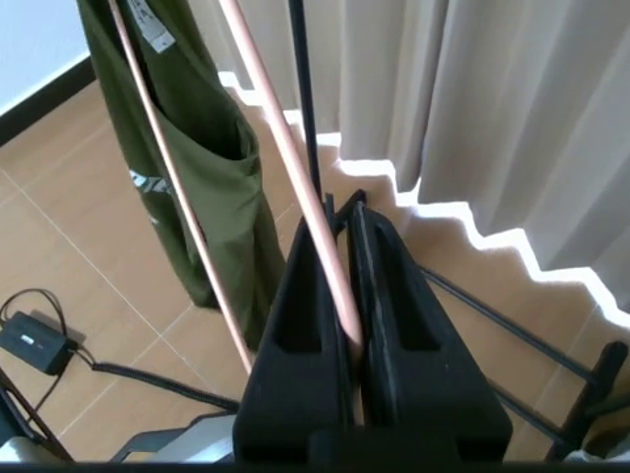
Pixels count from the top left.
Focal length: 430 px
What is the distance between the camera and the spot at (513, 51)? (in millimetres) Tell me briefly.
The z-distance from the camera to the spot at (513, 51) is 639 millimetres.

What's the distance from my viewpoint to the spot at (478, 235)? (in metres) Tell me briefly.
The distance between the lens and the spot at (478, 235) is 1.141 metres.

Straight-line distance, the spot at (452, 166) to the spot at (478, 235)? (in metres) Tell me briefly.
Straight-line distance, the spot at (452, 166) to the spot at (478, 235): 0.289 metres.

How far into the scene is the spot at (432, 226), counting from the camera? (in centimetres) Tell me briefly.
Seen from the camera, the spot at (432, 226) lies at a depth of 118.8 centimetres.

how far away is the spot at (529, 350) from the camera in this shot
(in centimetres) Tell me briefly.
In this image, the depth of the spot at (529, 350) is roughly 101.8 centimetres.

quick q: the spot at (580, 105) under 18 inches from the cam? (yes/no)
No.

